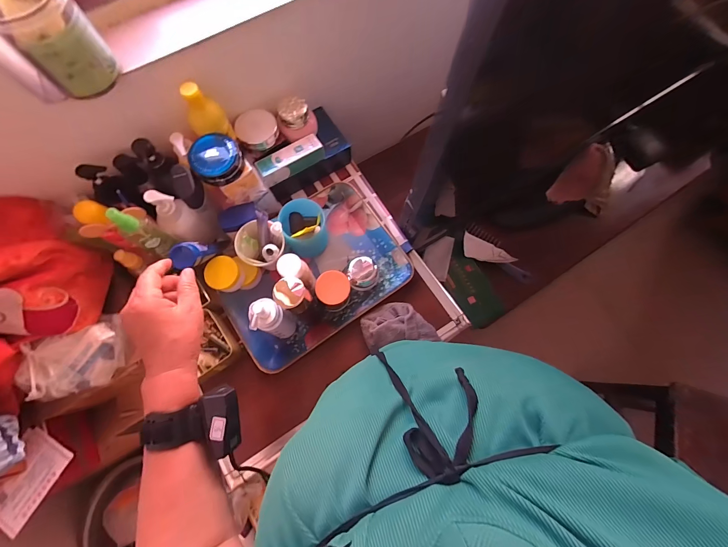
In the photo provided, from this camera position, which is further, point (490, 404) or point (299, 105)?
point (299, 105)

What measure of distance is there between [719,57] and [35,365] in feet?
4.640

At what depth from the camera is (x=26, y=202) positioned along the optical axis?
45.7cm

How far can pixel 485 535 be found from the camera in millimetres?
147

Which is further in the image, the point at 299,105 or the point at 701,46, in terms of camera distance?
the point at 701,46

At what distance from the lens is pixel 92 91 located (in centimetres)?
38.4

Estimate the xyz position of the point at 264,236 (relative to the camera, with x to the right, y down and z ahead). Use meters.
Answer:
(-0.169, -0.063, 0.530)

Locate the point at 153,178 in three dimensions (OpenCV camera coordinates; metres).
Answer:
(-0.344, -0.155, 0.511)

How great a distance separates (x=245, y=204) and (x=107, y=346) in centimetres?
30.4

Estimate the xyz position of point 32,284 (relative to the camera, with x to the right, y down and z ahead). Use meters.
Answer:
(-0.454, 0.015, 0.430)

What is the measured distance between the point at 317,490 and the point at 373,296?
1.290 ft

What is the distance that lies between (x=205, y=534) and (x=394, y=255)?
46.9 centimetres

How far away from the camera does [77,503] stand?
74.1cm

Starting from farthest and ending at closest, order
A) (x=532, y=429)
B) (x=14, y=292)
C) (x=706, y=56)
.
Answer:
(x=706, y=56)
(x=14, y=292)
(x=532, y=429)

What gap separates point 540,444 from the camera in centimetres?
20.3

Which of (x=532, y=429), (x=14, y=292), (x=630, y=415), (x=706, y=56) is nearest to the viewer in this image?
(x=532, y=429)

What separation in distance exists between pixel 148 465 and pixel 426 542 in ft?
0.975

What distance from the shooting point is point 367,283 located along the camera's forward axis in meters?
0.571

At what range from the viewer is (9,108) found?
0.690m

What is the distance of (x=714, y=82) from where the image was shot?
713 millimetres

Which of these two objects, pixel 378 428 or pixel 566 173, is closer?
pixel 378 428

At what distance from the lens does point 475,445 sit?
0.202 meters

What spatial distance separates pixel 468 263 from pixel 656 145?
1.914 ft
